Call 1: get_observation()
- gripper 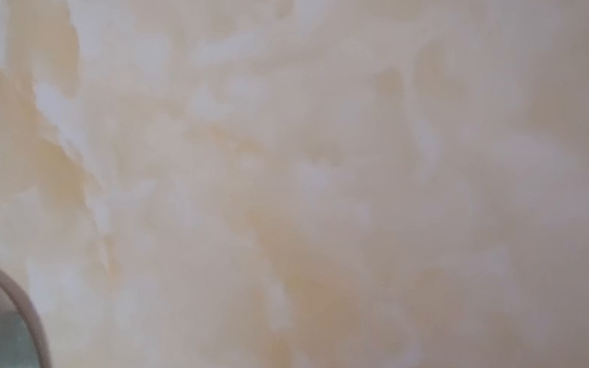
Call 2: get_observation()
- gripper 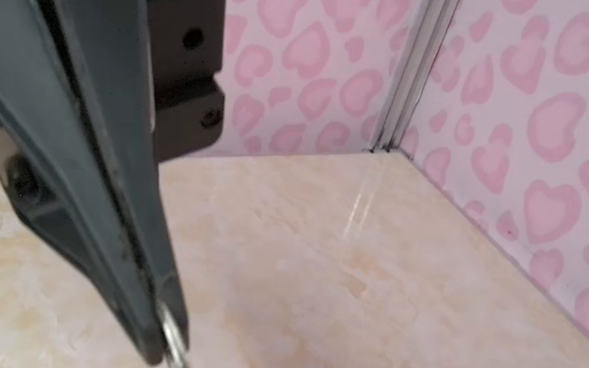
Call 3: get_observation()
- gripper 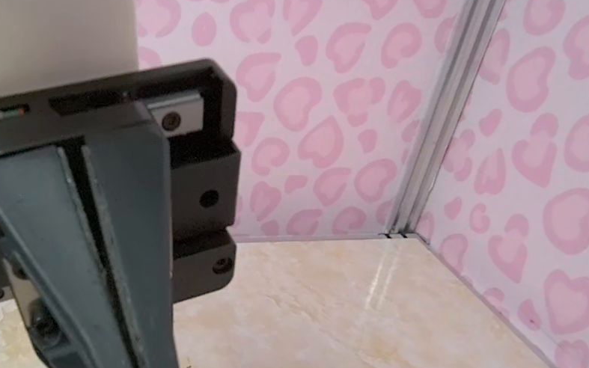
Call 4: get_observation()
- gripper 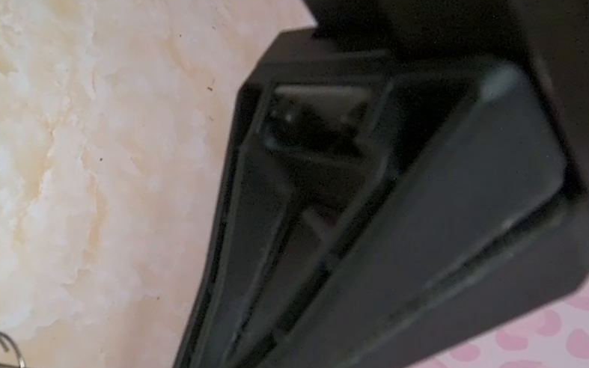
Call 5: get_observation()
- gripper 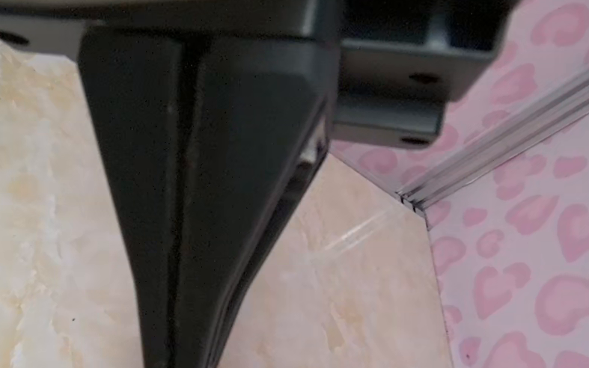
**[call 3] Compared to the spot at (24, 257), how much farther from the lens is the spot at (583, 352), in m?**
0.547

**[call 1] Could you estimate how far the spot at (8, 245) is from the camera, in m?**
0.096

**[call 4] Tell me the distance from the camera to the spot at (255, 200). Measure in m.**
0.116

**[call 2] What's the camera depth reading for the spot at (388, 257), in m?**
0.629

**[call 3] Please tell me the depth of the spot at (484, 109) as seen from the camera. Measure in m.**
0.819

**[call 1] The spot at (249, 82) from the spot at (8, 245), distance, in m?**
0.058

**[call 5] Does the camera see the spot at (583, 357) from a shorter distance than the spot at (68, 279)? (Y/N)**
N

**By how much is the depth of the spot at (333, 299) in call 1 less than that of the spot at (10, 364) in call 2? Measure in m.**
0.271

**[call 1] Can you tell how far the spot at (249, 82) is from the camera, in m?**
0.100

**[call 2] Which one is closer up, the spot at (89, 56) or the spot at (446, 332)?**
spot at (89, 56)

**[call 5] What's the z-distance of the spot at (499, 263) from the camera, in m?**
0.755

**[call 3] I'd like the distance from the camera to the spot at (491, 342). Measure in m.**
0.657

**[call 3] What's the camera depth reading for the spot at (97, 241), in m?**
0.114

